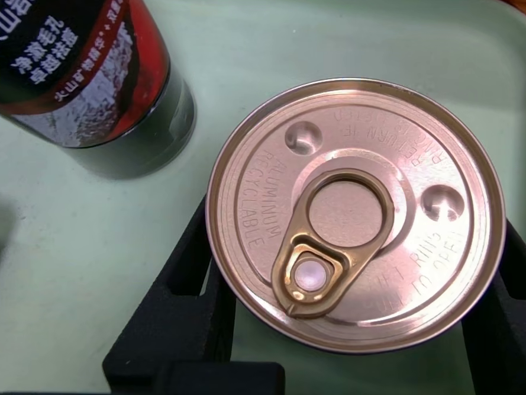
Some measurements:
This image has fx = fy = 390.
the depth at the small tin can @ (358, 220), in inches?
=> Maybe 3.3 inches.
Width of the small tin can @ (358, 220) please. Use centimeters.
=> Best guess: 6.7 centimeters.
